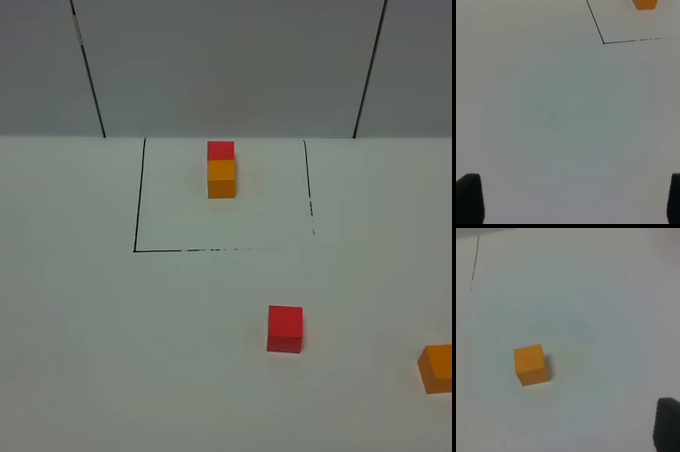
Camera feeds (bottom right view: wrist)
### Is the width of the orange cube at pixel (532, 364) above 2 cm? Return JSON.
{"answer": true}

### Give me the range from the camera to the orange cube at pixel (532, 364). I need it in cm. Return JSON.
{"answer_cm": 34.0}

